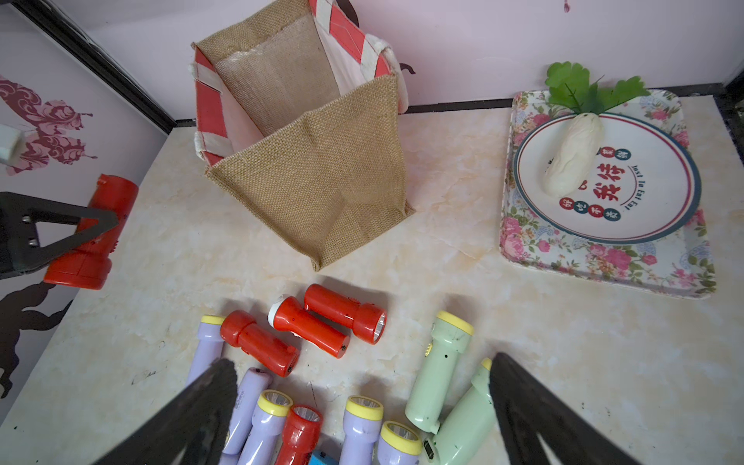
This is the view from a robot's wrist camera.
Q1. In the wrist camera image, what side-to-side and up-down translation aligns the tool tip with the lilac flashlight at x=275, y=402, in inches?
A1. left by 4.6, then down by 10.2

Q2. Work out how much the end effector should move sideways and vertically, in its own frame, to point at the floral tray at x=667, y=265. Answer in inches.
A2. right by 14.5, then down by 3.8

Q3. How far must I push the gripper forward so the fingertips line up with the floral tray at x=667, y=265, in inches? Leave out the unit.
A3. 7.9

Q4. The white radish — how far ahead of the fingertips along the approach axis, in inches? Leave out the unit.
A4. 10.9

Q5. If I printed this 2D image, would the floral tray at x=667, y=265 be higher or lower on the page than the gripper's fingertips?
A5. higher

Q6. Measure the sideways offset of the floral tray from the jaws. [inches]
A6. right by 14.5

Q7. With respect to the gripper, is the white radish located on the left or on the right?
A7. right

